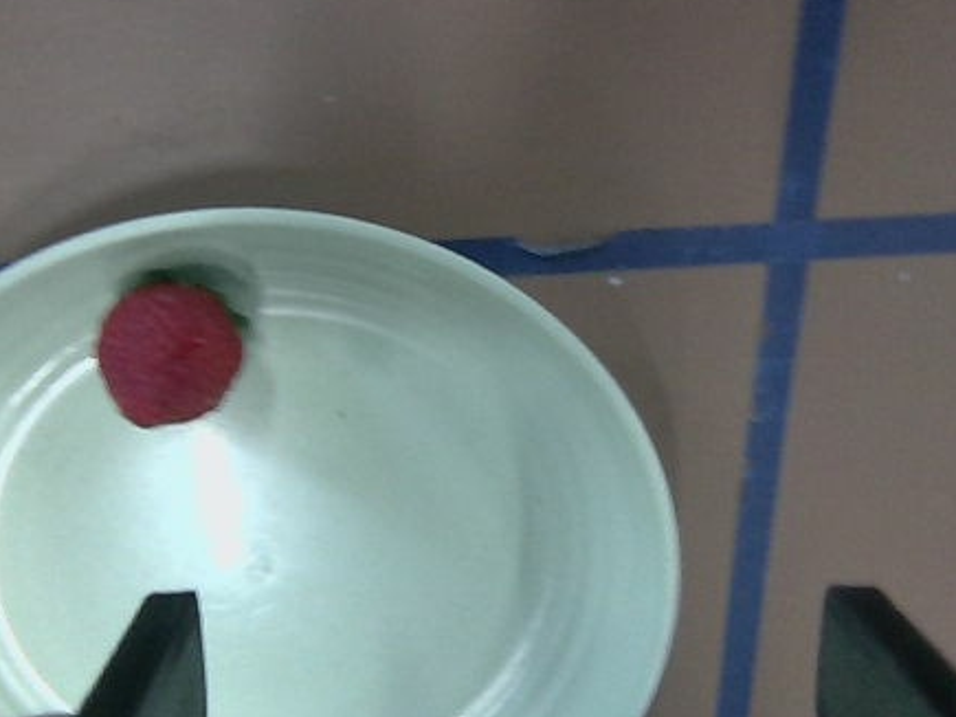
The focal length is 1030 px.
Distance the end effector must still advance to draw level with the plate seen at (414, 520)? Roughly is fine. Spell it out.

Ninety-one millimetres.

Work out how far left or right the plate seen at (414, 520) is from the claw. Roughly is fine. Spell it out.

Nineteen millimetres left.

